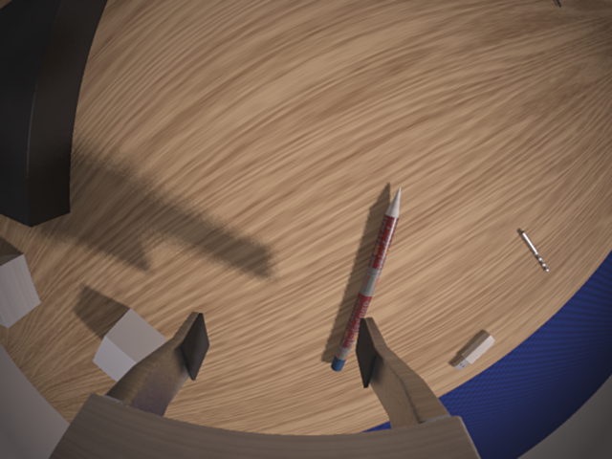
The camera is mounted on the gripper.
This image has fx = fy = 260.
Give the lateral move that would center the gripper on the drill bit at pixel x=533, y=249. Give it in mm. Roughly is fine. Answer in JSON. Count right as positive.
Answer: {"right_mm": 198}
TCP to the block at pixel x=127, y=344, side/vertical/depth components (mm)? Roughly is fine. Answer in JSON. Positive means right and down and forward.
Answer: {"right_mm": -113, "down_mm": 33, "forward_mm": 12}
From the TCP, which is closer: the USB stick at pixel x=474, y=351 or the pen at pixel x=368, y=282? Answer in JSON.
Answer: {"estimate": "pen"}
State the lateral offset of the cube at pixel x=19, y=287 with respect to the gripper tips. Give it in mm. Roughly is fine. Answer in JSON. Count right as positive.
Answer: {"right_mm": -272}
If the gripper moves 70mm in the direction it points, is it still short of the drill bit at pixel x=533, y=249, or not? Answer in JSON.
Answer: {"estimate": false}
